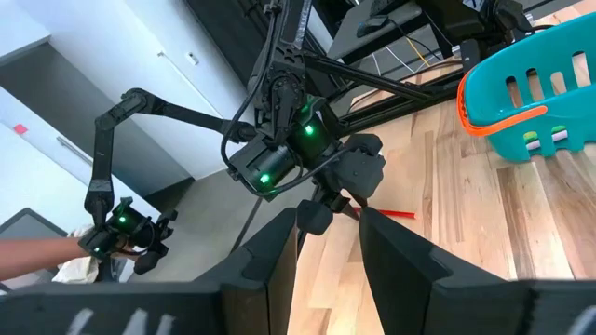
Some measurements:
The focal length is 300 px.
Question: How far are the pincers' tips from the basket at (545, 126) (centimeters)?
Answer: approximately 36.4 cm

